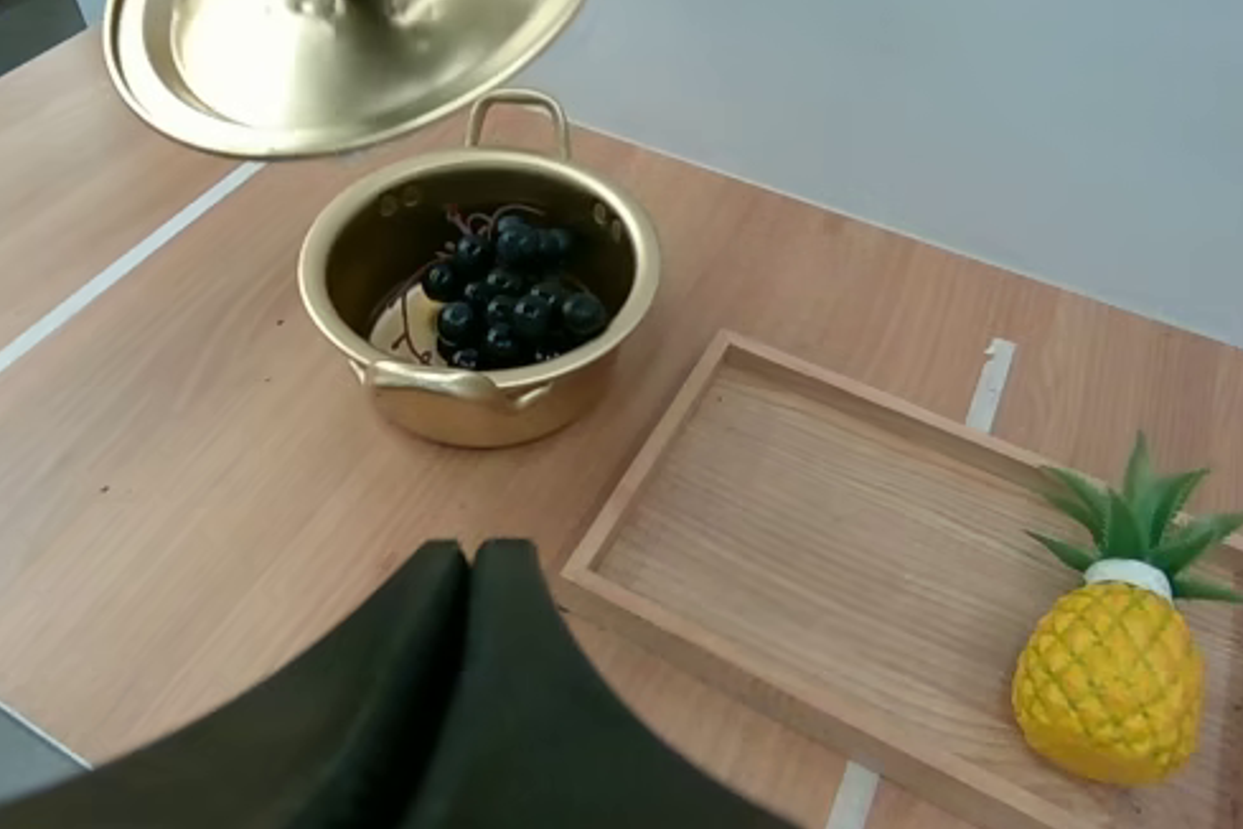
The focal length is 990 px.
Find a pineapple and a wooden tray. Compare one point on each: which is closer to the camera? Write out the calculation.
Pineapple: at (1107, 672), depth: about 32.4 cm
Wooden tray: at (814, 540), depth: about 42.3 cm
Comparison: 32.4 < 42.3
Closer to the camera: pineapple
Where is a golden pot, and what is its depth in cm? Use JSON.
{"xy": [385, 227], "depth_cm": 50.4}
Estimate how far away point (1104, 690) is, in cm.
32.2
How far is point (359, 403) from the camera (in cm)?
48.3
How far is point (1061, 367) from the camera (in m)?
0.510
